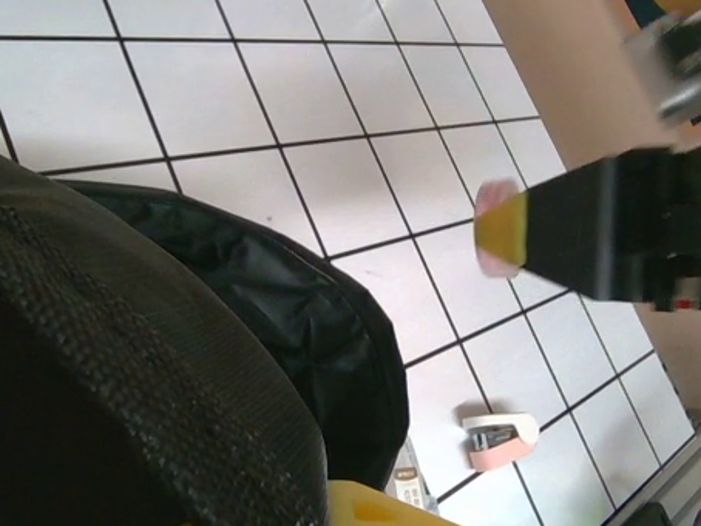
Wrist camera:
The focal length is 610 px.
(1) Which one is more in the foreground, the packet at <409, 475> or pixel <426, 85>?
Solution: The packet at <409, 475>, it seems.
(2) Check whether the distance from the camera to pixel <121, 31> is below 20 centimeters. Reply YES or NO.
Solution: NO
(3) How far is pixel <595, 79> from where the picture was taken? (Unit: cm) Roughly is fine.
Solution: Roughly 79 centimeters from the viewpoint.
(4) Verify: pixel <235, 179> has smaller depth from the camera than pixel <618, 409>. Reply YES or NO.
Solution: YES
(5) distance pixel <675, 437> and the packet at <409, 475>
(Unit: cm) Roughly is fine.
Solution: Roughly 39 centimeters in a straight line.
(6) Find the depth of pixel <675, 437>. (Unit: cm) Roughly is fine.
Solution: About 67 centimeters from the camera.
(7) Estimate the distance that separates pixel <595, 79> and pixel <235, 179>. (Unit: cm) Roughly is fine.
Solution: Somewhere around 54 centimeters.
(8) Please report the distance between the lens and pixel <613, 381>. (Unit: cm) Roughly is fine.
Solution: The depth is 64 centimeters.
